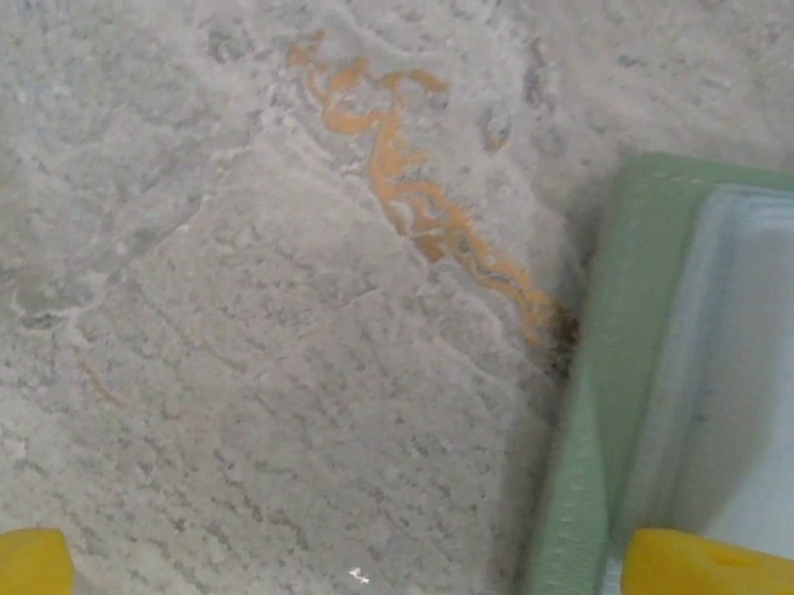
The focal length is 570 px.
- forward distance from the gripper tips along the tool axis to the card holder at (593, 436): 0.8 centimeters
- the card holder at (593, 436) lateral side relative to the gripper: right
